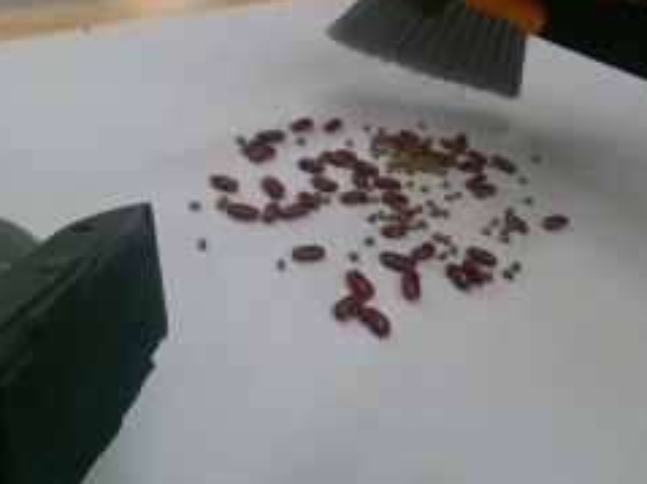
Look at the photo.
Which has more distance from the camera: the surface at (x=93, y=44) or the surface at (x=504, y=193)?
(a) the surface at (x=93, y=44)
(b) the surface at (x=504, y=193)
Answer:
(a)
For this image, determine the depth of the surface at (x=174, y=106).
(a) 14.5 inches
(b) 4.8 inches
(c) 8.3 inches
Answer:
(a)
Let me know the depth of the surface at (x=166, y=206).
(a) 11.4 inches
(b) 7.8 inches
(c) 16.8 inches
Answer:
(a)
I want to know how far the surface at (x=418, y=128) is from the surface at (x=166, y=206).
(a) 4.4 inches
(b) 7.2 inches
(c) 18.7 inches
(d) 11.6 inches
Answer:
(b)
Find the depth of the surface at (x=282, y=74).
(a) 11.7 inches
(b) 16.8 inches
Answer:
(b)
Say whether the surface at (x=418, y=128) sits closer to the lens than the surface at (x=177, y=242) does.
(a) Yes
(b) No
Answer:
(b)
